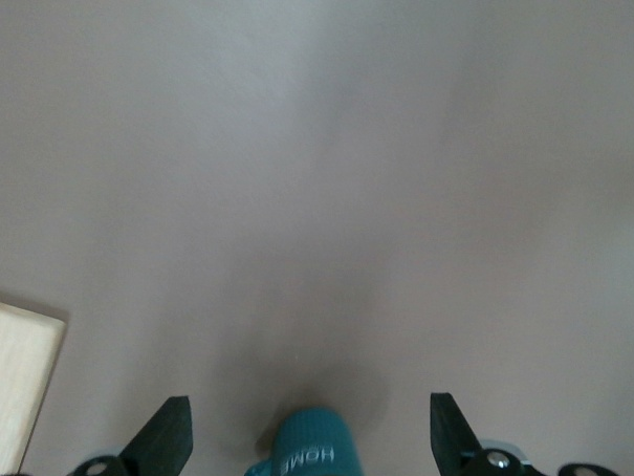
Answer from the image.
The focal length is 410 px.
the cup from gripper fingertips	15.4 centimeters
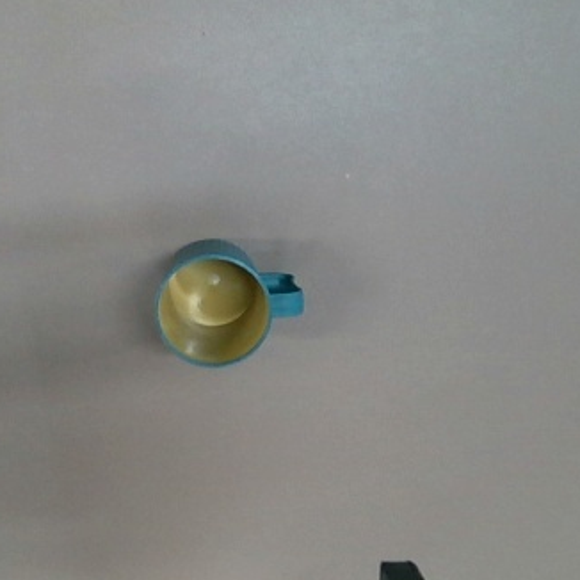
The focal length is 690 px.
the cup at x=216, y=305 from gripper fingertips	41.3 centimeters
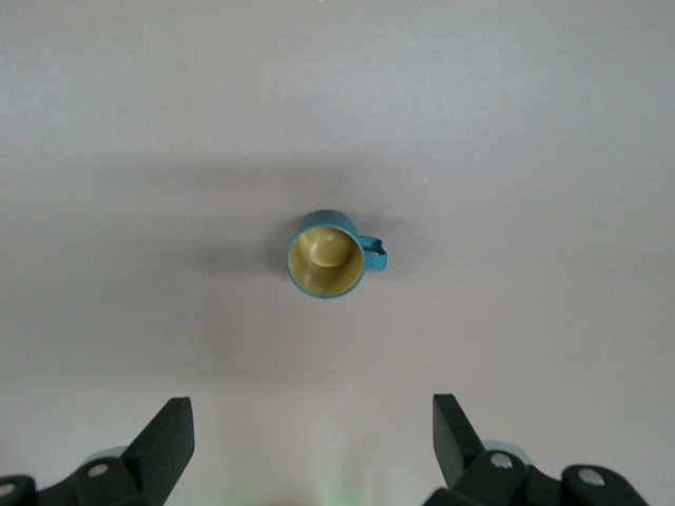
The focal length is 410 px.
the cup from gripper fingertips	34.9 centimeters
